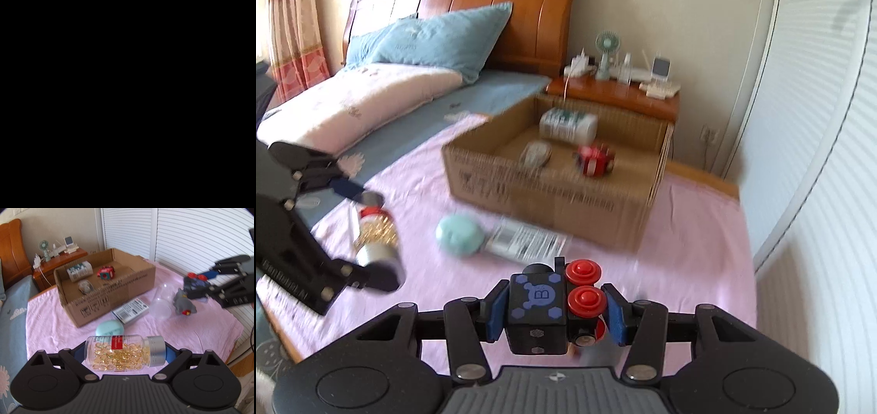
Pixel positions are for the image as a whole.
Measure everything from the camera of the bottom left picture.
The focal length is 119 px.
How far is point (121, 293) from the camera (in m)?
0.279
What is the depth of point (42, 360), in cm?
7.4
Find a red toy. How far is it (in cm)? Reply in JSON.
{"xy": [106, 274], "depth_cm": 34.4}
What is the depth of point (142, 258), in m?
0.521
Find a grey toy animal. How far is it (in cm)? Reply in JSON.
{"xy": [183, 304], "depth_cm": 25.0}
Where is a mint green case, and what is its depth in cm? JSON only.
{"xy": [109, 329], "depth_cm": 23.7}
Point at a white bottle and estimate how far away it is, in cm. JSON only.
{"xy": [79, 270], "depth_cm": 35.2}
